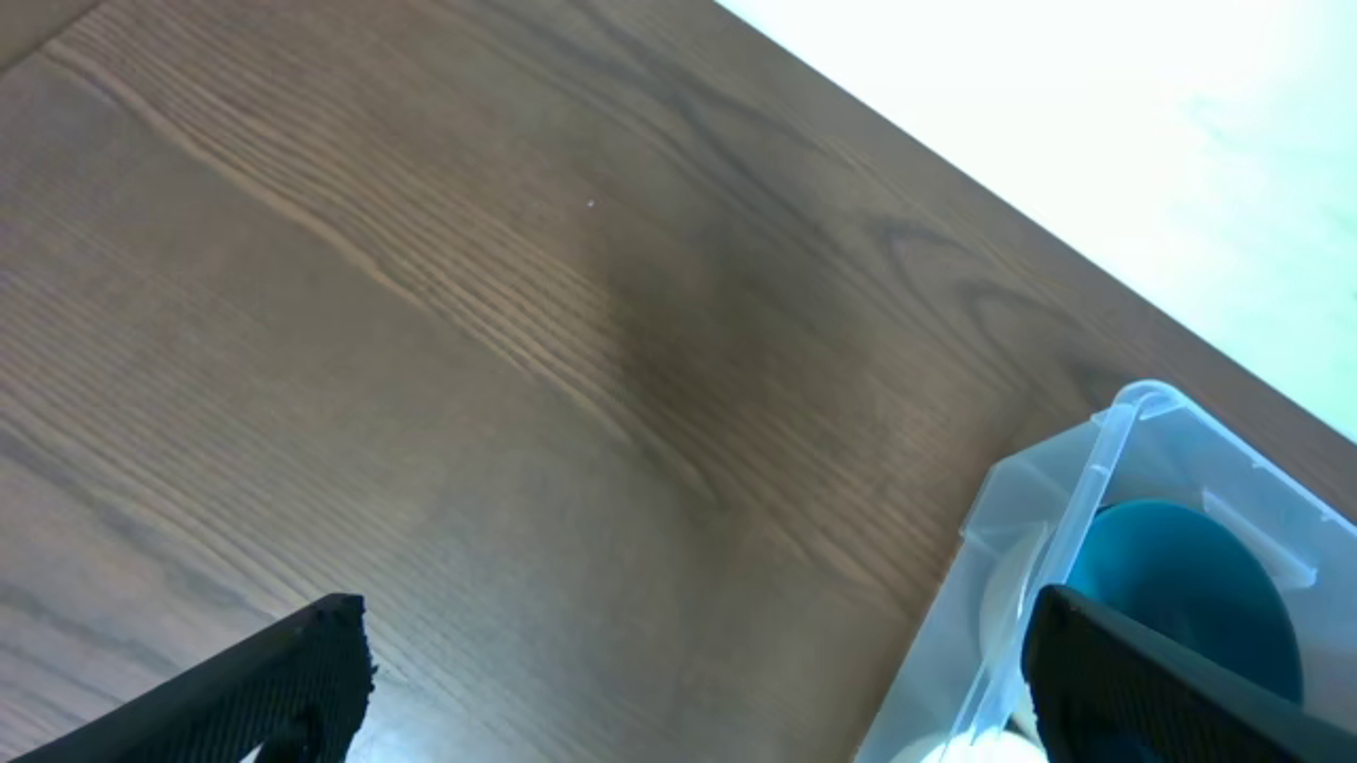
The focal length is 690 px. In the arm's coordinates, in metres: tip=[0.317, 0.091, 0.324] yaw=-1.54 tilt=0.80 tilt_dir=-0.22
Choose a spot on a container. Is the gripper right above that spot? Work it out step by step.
Container: pixel (1152, 452)
Going straight down, the gripper lands at: (536, 606)
Offset right in the picture ≈ 0.351 m
Offset up in the picture ≈ 0.090 m
Picture right, in the arm's axes = (cos(yaw), sin(yaw)) = (cos(-1.54), sin(-1.54)) = (0.031, -1.000)
Picture up, in the arm's axes = (-sin(yaw), cos(yaw)) = (1.000, 0.031)
Move = offset right × picture right + offset up × picture up = 0.351 × (0.031, -1.000) + 0.090 × (1.000, 0.031) = (0.101, -0.348) m
New position = tip + move = (0.317, 0.091) + (0.101, -0.348) = (0.418, -0.257) m
Length of the move = √(0.101² + (-0.348)²) = 0.362 m
Lined up (within 0.02 m)? 0.362 ≥ 0.02, so no
